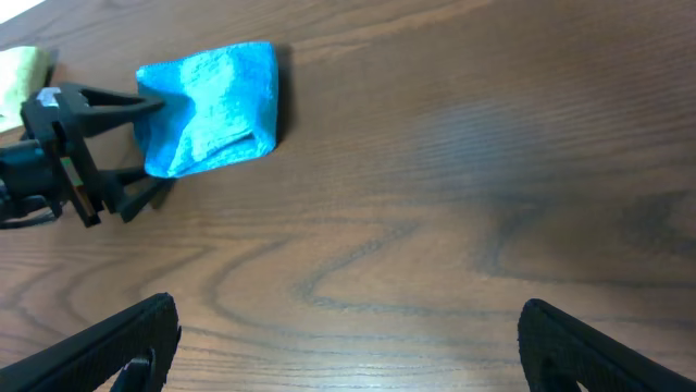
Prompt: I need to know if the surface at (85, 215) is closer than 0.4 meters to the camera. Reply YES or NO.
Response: YES

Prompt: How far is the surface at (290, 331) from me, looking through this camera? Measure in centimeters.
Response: 27.7 centimeters

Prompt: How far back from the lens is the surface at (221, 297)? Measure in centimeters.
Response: 31.1 centimeters

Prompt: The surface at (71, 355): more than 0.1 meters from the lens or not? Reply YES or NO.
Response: NO

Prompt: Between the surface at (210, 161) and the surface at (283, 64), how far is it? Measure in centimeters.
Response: 12.7 centimeters

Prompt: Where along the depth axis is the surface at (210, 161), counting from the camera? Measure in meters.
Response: 0.343 meters

